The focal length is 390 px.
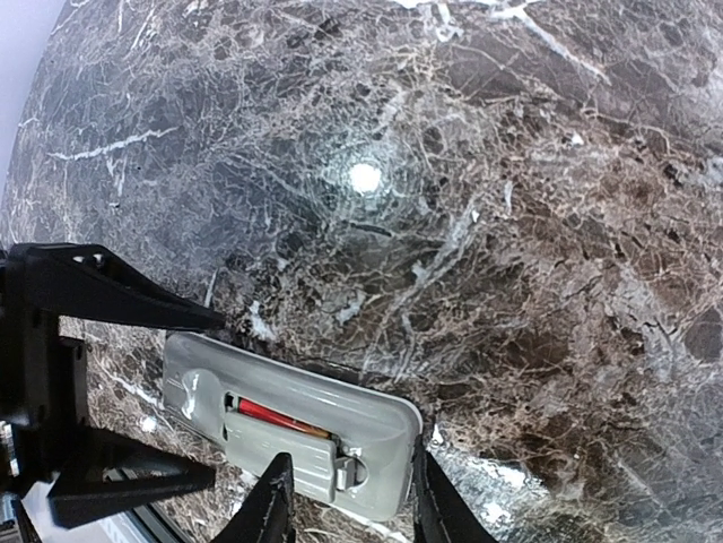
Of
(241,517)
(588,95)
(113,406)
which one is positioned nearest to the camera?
(241,517)

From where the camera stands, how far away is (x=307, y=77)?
6.34 inches

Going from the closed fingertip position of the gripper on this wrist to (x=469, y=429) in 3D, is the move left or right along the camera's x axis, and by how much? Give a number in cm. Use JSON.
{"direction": "right", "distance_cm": 4.2}

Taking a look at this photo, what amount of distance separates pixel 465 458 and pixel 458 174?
0.102m

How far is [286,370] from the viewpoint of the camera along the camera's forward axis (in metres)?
0.147

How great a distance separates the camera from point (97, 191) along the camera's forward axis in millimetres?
256

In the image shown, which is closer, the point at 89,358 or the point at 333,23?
the point at 333,23

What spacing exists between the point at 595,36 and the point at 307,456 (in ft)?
0.596

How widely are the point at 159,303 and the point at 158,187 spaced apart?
4.40 inches

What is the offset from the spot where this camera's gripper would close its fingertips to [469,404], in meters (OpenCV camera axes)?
(0.041, -0.006, 0.032)

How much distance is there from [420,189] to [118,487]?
0.569ft

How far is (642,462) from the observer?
95 mm

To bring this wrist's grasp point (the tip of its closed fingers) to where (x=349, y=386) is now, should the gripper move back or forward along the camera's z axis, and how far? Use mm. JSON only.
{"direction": "forward", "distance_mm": 44}

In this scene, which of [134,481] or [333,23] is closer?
[134,481]

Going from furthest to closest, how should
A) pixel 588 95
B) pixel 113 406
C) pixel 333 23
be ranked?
pixel 113 406, pixel 333 23, pixel 588 95

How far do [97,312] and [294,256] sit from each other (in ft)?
0.270

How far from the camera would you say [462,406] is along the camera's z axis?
0.416ft

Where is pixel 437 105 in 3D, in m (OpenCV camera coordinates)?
(0.032, -0.062, 0.133)

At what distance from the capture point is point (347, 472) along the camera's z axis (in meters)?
0.117

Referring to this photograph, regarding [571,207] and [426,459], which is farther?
[571,207]

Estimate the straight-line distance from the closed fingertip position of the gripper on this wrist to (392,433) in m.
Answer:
0.029

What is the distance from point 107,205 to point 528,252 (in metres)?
0.273

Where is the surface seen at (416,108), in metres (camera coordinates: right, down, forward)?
(0.025, -0.062, 0.137)

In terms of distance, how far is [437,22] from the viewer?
0.434ft

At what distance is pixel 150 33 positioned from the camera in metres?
0.237

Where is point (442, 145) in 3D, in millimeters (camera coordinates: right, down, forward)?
(33, -46, 132)

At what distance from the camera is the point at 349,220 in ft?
0.490
